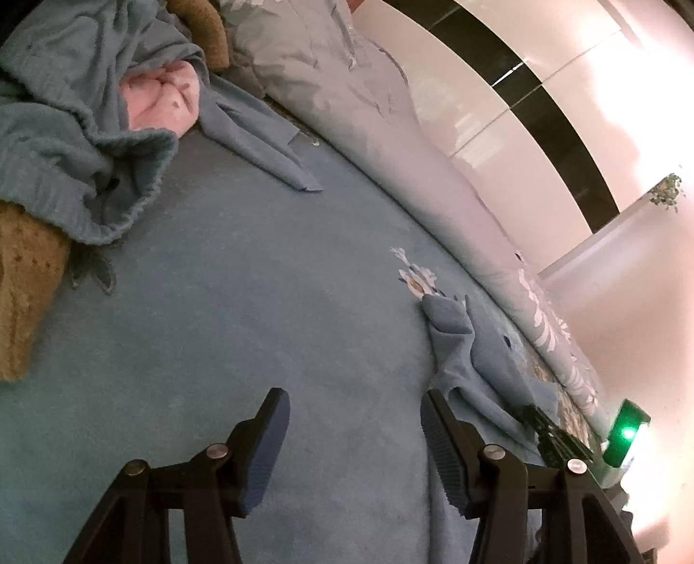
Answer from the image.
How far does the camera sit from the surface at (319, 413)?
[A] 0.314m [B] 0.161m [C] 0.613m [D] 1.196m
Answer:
B
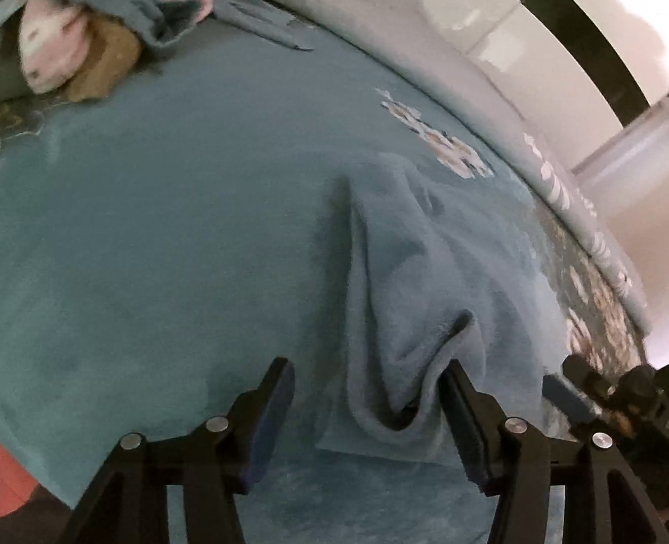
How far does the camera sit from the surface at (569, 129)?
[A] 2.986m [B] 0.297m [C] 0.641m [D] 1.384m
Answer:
D
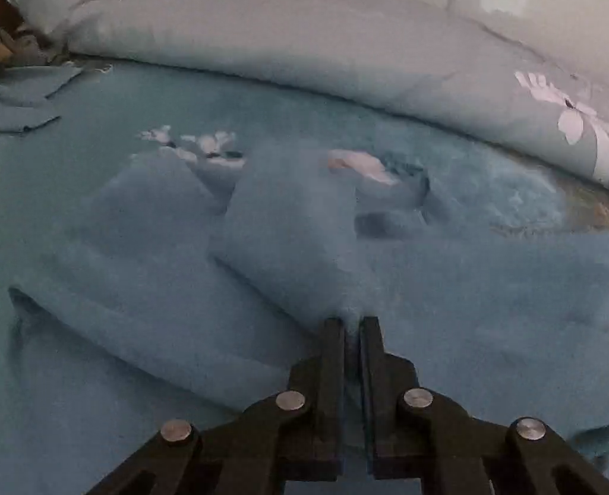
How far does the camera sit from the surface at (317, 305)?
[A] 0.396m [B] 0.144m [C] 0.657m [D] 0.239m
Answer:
B
